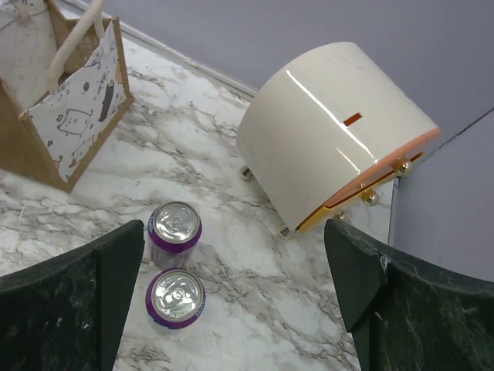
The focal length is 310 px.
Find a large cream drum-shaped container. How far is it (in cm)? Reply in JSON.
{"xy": [333, 140], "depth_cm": 34.4}
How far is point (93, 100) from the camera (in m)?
0.420
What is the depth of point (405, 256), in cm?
9.5
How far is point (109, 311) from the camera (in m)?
0.109
